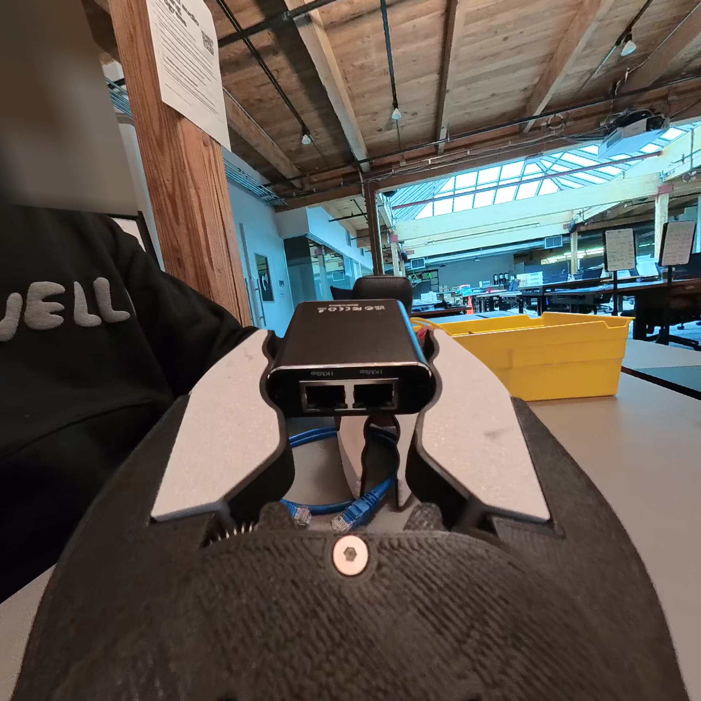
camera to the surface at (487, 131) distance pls 178.3 inches
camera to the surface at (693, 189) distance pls 195.8 inches
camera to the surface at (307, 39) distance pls 99.1 inches
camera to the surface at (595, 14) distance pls 103.9 inches
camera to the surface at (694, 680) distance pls 4.5 inches
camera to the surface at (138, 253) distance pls 15.0 inches
